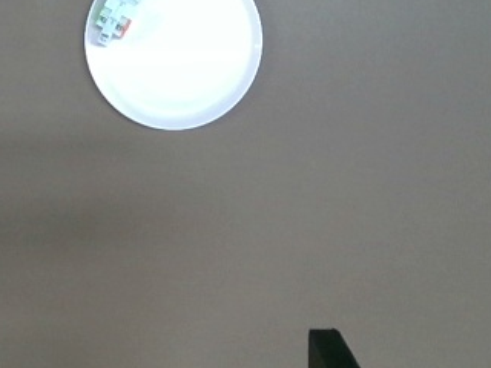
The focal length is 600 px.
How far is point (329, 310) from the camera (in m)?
0.675
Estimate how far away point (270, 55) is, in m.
0.638
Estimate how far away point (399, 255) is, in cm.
66.8
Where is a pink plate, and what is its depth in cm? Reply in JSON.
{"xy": [194, 62], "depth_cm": 63.3}
